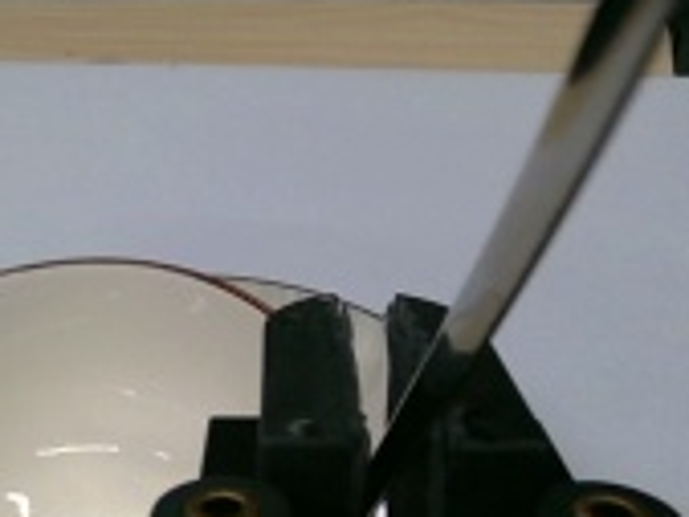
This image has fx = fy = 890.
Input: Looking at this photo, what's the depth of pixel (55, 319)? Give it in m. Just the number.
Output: 0.173
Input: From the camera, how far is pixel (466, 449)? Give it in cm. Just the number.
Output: 7.3
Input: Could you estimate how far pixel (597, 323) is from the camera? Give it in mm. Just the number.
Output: 252
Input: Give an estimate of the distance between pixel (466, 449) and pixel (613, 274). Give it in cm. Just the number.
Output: 20.5
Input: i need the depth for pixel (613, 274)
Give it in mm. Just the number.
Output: 266
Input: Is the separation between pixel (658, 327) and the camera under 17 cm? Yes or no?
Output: no
